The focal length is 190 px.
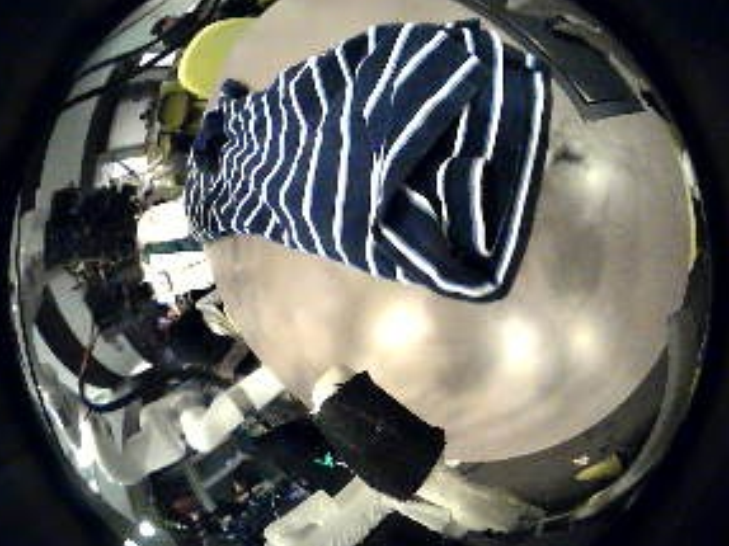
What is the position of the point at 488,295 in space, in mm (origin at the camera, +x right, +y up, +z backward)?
(80, -14, -110)

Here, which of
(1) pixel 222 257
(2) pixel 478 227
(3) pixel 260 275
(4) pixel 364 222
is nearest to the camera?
(2) pixel 478 227

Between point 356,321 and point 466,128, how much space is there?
0.659 ft

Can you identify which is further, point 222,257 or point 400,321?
point 222,257

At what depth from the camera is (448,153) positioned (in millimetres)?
114

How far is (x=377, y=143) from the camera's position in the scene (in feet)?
0.403

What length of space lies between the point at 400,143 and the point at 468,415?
26.2cm

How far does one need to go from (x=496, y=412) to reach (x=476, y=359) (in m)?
0.080

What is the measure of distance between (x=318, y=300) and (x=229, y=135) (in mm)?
284

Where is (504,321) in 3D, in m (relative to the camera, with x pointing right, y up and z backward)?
(0.112, -0.038, -0.130)

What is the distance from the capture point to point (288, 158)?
0.173 meters

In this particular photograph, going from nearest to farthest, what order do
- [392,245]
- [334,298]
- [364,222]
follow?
[392,245] → [364,222] → [334,298]

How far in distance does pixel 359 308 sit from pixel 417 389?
0.115 meters

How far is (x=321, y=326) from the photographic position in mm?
241

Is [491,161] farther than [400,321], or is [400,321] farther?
[400,321]

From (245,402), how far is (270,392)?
0.253ft

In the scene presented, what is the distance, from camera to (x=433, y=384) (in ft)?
0.589

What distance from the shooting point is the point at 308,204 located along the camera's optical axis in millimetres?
152

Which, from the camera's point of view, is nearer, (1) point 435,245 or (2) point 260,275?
(1) point 435,245

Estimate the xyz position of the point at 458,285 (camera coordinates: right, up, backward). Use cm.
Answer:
(5.6, -0.7, -10.7)

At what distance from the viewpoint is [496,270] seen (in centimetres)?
12.3

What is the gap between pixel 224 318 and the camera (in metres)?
1.355

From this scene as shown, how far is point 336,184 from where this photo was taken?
0.484 feet
